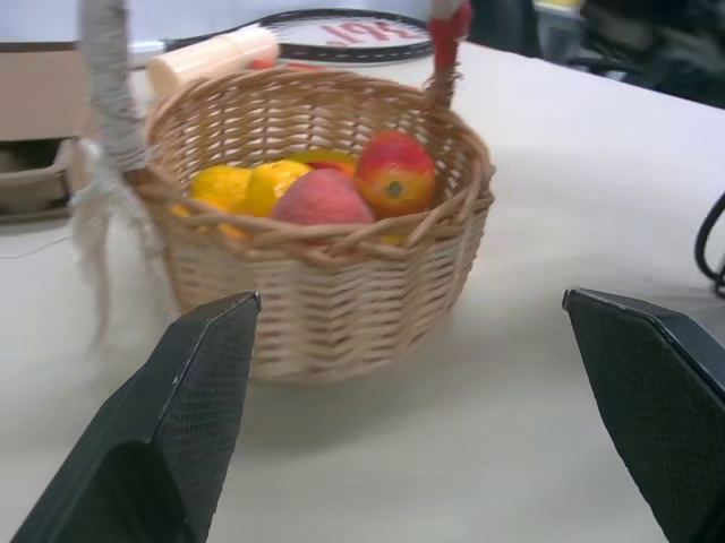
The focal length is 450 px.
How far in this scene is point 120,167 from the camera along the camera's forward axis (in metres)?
0.181

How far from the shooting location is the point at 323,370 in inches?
8.52

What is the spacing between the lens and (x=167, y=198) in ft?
0.580

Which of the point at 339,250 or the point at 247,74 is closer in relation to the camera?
the point at 339,250

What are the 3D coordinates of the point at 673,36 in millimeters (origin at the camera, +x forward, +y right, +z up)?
(194, 138, 105)

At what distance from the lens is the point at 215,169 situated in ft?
0.995

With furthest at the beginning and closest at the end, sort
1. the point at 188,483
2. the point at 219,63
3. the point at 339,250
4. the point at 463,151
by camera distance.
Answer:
the point at 219,63
the point at 463,151
the point at 339,250
the point at 188,483

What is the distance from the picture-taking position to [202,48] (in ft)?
1.807

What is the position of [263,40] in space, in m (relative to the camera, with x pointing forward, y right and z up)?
(0.605, -0.131, 0.320)

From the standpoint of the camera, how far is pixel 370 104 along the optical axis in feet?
1.008

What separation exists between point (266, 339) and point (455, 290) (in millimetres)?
103

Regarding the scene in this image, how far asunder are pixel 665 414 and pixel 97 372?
0.820ft

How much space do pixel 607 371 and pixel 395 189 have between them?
16.2cm

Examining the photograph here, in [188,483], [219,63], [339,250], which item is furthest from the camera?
[219,63]

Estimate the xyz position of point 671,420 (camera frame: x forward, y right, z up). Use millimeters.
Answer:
(67, 47, -22)

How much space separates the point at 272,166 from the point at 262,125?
66mm

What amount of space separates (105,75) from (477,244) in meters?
0.180

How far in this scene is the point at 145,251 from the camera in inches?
7.36

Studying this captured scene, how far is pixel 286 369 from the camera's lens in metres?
0.215

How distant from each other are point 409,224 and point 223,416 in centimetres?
12.0

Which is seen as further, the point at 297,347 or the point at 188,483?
the point at 297,347

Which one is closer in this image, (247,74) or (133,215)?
(133,215)

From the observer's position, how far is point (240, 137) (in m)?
0.315
